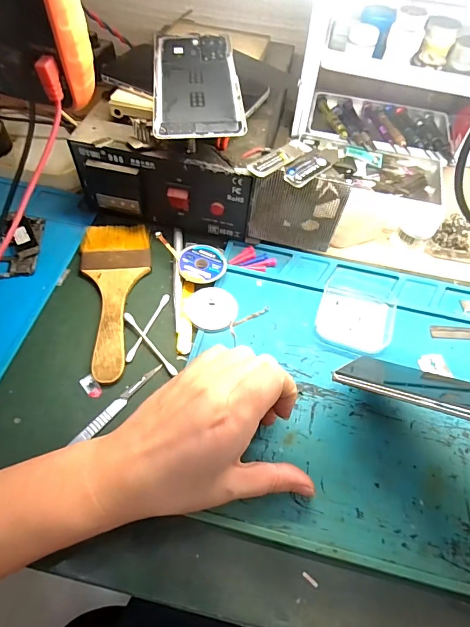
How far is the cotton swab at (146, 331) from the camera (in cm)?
32.8
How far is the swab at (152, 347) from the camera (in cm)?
31.8
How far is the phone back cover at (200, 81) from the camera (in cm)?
33.3
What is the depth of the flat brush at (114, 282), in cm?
33.9
